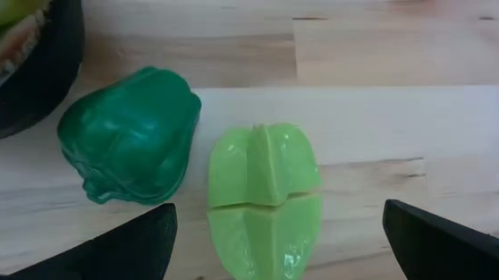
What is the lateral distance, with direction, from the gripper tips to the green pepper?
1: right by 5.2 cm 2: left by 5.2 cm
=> 2
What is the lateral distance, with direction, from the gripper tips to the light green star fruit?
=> left by 0.5 cm
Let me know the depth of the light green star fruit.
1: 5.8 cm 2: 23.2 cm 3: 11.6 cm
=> 3
